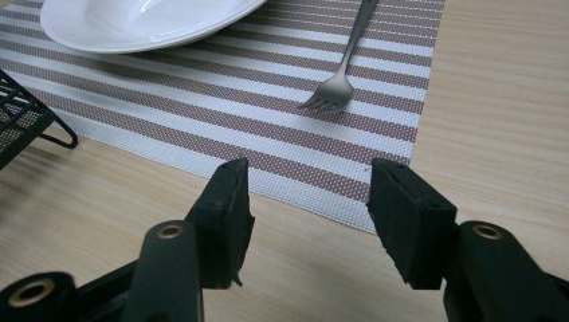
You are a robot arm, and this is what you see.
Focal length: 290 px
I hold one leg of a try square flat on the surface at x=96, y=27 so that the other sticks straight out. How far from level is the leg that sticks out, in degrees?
51 deg
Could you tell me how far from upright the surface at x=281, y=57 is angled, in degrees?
90 deg
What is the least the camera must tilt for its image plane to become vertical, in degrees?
55 deg
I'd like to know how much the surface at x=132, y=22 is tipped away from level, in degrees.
4 deg
